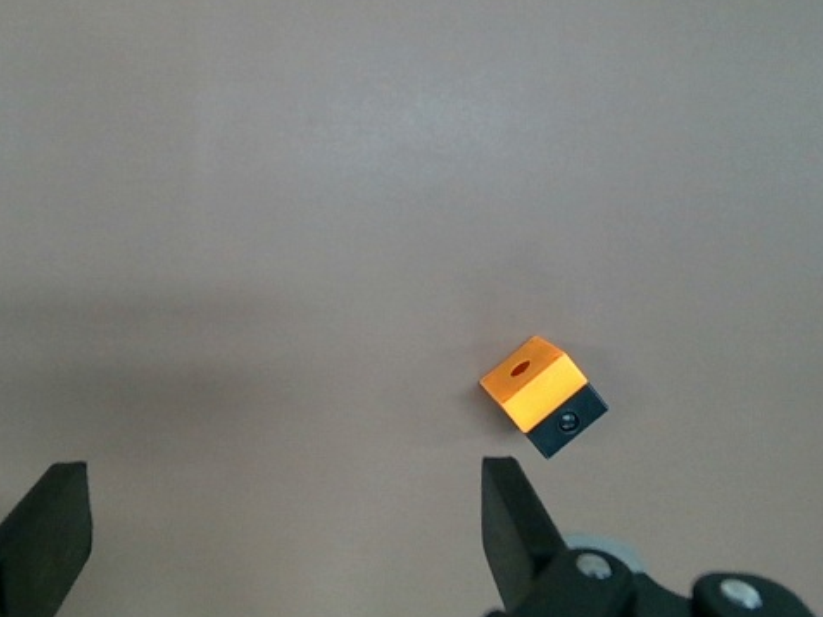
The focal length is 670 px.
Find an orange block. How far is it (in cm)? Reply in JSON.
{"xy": [539, 376], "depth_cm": 57.2}
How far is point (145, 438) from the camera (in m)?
0.627
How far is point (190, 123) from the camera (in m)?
0.613
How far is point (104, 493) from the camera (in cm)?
62.9
